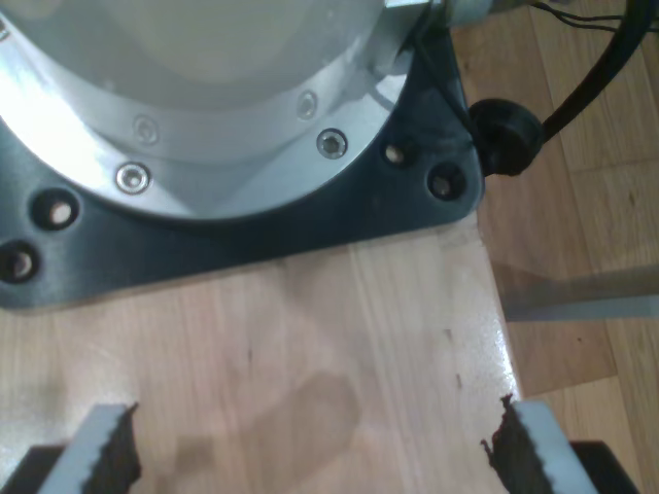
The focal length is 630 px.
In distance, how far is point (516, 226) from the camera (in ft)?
3.575

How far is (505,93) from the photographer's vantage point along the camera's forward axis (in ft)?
3.754

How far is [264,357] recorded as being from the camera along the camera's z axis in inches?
7.12

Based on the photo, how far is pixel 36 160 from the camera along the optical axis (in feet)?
0.532

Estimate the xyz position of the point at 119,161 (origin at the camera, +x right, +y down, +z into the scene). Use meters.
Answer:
(-0.052, -0.022, 0.155)

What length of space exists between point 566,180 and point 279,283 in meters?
1.038

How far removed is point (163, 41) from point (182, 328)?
0.365 feet

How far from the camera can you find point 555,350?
1.026 metres

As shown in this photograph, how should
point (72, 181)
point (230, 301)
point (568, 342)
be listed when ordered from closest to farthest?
point (72, 181), point (230, 301), point (568, 342)

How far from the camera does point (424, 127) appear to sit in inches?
6.88

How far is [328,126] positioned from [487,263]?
3.27 inches

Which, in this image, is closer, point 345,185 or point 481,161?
point 345,185

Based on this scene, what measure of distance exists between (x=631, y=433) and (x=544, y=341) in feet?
0.685

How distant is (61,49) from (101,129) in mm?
39

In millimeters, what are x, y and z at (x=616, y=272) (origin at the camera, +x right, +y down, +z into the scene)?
(500, 36, 1110)

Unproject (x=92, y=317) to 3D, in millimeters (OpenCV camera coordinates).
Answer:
(-66, 18, 175)

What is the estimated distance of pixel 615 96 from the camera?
114.9 centimetres

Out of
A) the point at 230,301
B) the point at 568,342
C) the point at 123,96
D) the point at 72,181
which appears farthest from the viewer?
the point at 568,342

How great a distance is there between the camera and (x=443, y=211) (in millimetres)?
189

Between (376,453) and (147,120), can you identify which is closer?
(147,120)

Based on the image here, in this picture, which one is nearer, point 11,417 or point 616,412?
point 11,417

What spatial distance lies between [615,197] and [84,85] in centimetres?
116.6

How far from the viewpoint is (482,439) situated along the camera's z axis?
0.188 m
